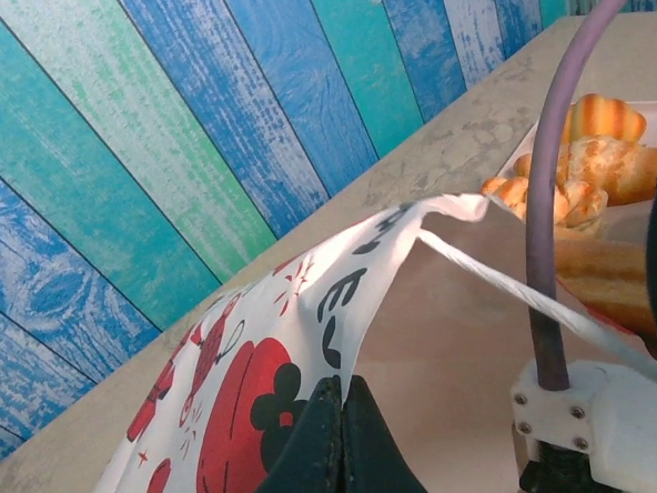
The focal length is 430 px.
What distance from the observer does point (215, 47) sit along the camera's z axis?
0.476 metres

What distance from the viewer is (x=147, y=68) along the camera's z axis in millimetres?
449

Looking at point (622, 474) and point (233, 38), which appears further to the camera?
point (233, 38)

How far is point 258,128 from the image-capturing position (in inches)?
20.86

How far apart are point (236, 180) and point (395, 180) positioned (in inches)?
7.92

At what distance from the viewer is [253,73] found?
19.88 inches

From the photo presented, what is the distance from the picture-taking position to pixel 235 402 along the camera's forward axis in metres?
0.142

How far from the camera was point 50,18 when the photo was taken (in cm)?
39.7

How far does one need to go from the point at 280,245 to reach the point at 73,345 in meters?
0.266

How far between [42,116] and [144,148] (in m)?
0.095

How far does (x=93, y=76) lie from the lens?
429mm

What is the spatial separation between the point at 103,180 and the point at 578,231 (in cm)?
45.7

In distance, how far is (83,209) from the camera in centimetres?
46.3

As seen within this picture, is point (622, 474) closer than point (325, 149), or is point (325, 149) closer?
point (622, 474)

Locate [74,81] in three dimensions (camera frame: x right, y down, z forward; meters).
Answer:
(-0.246, -0.160, 0.422)

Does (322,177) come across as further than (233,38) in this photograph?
Yes

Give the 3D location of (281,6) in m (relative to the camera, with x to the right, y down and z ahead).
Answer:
(-0.054, -0.275, 0.495)

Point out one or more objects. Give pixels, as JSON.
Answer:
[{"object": "purple cable", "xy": [549, 204]}, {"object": "white cord handle", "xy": [503, 284]}]
